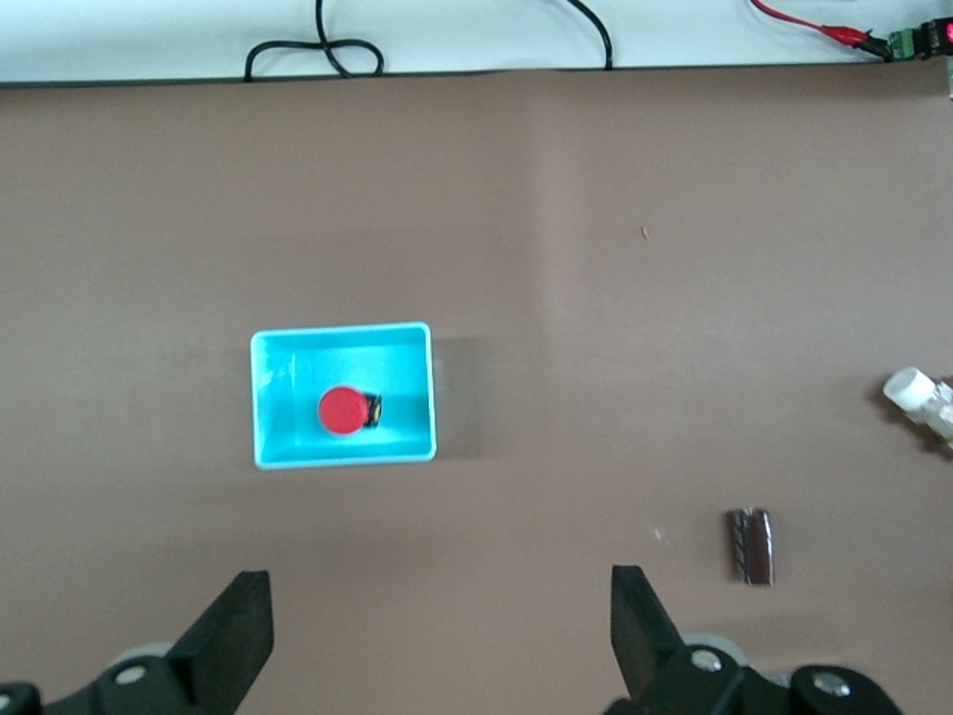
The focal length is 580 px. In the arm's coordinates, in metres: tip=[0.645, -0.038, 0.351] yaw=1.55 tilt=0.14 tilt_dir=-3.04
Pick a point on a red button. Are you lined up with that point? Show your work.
Red button: pixel (346, 408)
Where the gripper would land: (477, 452)
Gap right in the image ≈ -0.099 m
Gap up in the image ≈ 0.043 m
Image right, in the arm's axes = (cos(yaw), sin(yaw)) = (cos(1.55), sin(1.55)) = (0.021, 1.000)
Image up, in the arm's axes = (-sin(yaw), cos(yaw)) = (-1.000, 0.021)
Move = gap right × image right + gap up × image up = -0.099 × (0.021, 1.000) + 0.043 × (-1.000, 0.021) = (-0.045, -0.098) m
Goal = tip + move = (0.645, -0.038) + (-0.045, -0.098) = (0.600, -0.136) m
Distance to move = √((-0.045)² + (-0.098)²) = 0.108 m
Lined up (within 0.02 m)? 0.108 ≥ 0.02, so no
